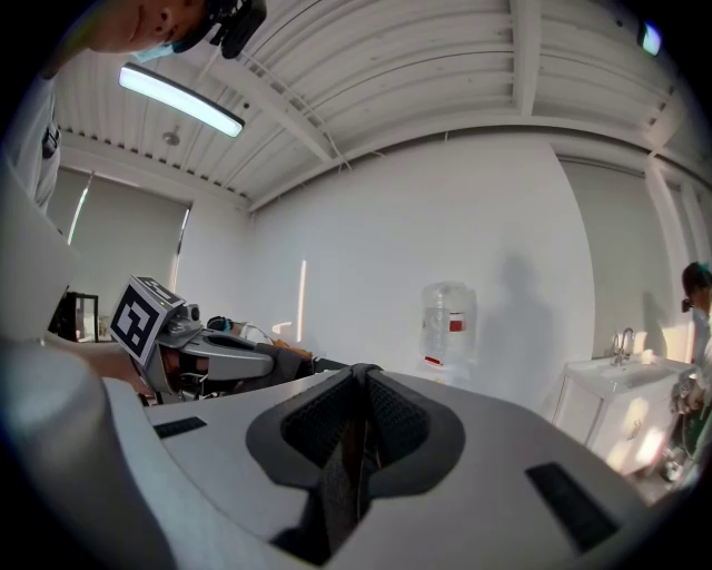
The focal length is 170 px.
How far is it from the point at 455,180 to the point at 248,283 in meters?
2.878

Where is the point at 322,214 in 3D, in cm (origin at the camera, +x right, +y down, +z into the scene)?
(-42.2, -78.5, 173.0)

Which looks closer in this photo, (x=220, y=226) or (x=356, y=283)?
(x=356, y=283)

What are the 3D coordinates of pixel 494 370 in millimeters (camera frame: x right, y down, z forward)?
(847, 534, 826)

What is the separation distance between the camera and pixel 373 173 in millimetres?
1468

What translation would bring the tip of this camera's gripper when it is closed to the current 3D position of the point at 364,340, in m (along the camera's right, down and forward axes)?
(0.038, 0.384, 1.203)

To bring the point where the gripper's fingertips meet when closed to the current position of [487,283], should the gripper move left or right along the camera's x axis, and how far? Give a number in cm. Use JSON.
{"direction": "right", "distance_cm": 82.4}

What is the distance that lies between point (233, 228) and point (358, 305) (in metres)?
2.505

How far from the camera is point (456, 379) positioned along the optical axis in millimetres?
699

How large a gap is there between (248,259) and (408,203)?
2530mm

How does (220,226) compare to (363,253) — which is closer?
(363,253)

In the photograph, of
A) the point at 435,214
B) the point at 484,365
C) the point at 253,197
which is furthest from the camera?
the point at 253,197

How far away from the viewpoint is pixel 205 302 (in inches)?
75.53

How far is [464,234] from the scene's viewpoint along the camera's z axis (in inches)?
40.61

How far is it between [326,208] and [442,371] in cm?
177.7

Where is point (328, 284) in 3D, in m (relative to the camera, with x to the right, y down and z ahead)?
(-0.300, -0.013, 1.559)

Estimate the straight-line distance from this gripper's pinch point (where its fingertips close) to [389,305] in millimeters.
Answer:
1166

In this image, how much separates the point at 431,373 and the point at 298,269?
5.240 feet

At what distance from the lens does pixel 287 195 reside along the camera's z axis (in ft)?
7.024

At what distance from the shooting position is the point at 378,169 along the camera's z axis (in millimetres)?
1440

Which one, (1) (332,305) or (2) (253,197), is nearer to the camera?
(1) (332,305)

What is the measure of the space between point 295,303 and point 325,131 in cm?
182.3

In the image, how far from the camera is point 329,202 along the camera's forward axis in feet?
5.575

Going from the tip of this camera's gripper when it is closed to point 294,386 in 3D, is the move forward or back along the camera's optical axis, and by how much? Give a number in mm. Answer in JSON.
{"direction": "back", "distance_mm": 30}

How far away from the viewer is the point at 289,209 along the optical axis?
205.3 cm

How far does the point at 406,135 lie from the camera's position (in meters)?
1.160

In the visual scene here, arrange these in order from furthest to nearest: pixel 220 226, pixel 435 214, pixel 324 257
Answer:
pixel 220 226 > pixel 324 257 > pixel 435 214
